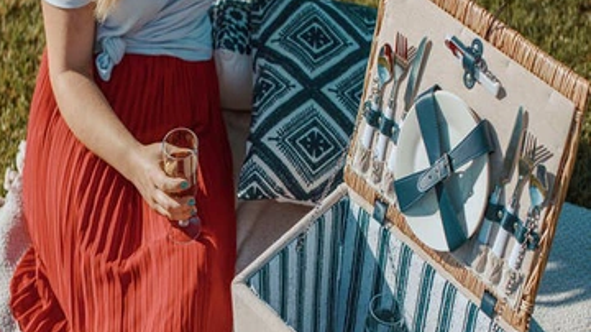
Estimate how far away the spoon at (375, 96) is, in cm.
216.8
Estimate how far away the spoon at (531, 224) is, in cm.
192.9
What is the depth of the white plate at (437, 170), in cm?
206.1
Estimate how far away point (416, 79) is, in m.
2.074
